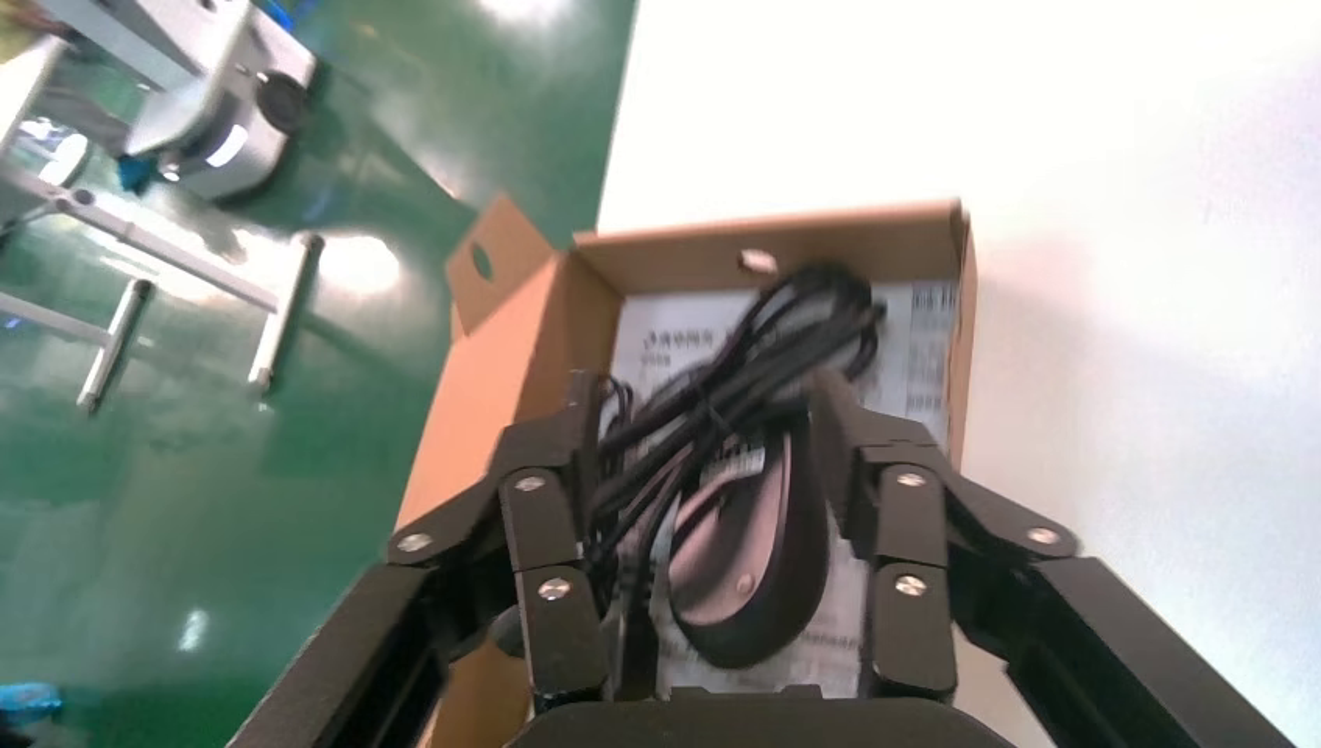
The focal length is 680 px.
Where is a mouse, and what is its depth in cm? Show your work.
Pixel: (750, 546)
Edges: (743, 450), (754, 662)
Apparent size = sqrt((754 - 743)^2 + (662 - 450)^2) = 212 px
Physical size: about 7.8 cm
Distance = focal length * physical size / apparent size = 680 * 7.8 / 212 = 25.0 cm
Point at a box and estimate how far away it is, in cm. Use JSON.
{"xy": [538, 296], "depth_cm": 33.5}
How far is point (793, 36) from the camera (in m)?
0.370
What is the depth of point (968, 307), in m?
0.247
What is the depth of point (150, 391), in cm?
206.6
